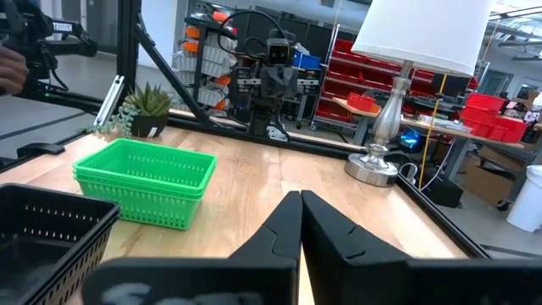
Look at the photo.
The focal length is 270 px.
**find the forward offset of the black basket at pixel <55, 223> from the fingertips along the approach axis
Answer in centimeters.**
The black basket at pixel <55, 223> is 13.3 cm ahead.

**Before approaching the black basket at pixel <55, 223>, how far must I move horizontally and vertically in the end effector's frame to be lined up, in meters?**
To center the black basket at pixel <55, 223> on the tool axis, the gripper moves 0.227 m to the left and 0.104 m down.

